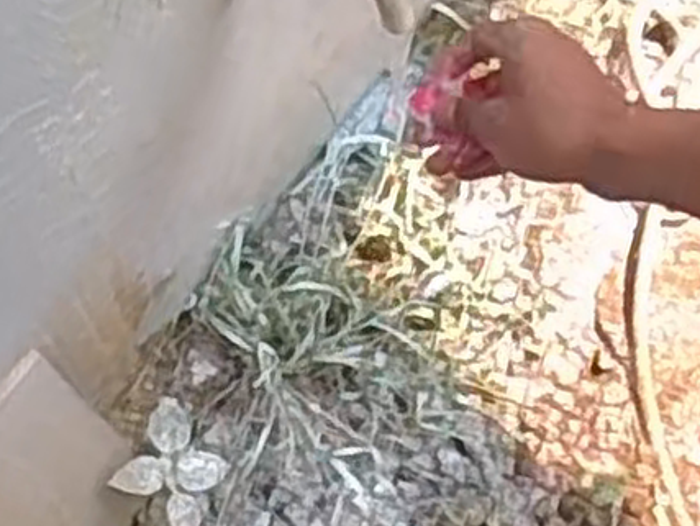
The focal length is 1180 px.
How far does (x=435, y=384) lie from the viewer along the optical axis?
4.053ft

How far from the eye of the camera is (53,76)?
540 mm

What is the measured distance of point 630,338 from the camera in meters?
1.310

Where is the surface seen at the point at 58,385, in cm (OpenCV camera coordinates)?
(-21.8, 9.2, 87.6)

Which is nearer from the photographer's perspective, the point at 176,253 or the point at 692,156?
the point at 692,156

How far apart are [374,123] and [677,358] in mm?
421

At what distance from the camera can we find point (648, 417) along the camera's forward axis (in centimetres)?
129.0

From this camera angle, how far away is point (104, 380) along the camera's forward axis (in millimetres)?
1072

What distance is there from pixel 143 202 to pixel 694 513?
0.736 meters

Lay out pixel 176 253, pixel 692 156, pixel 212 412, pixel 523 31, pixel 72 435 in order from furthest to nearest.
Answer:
1. pixel 212 412
2. pixel 176 253
3. pixel 72 435
4. pixel 523 31
5. pixel 692 156

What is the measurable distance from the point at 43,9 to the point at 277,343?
709 millimetres

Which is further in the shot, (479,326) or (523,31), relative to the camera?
(479,326)

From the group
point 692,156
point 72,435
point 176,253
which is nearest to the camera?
point 692,156

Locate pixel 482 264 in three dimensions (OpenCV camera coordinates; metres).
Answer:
(0.143, 0.002, 1.285)

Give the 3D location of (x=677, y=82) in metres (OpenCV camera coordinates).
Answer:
(0.382, -0.210, 1.397)

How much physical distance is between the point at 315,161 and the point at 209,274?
21.0 cm

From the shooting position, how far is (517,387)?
126.9 cm

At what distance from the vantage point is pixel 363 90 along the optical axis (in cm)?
126.9

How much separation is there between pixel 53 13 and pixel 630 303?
3.071 feet

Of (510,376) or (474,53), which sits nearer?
(474,53)

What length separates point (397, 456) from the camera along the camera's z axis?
1.211 metres

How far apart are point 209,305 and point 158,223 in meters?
0.266

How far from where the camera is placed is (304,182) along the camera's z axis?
128.3 centimetres
